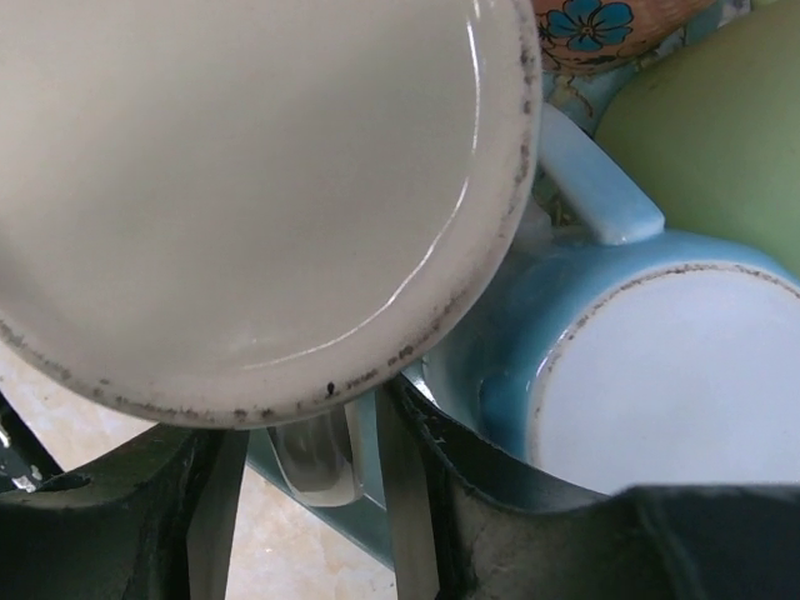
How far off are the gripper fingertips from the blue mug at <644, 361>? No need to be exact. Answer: 8 centimeters
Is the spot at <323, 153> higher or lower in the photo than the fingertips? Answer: higher
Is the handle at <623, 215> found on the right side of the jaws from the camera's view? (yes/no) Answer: yes
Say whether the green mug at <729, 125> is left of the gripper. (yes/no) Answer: no
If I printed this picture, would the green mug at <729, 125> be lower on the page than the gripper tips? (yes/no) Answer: no
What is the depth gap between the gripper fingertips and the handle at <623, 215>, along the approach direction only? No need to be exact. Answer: 1 centimeter
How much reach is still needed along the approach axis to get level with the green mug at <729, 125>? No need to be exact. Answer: 3 centimeters
